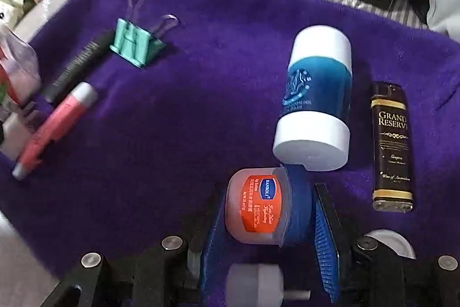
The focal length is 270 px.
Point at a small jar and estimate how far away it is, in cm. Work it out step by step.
Position in the image: (267, 203)
Edge pixels: (268, 167), (268, 244)
Span in the image = 244 - 167 = 77 px
Actual span ≈ 3.2 cm
Distance = focal length · actual span / span in the image = 270 · 3.2 / 77 = 11.2 cm
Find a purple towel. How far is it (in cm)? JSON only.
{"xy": [169, 129], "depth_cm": 15.4}
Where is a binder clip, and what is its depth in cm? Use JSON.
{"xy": [136, 44], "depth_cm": 17.3}
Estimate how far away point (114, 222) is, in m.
0.125
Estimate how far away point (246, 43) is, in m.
0.187
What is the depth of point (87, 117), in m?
0.158
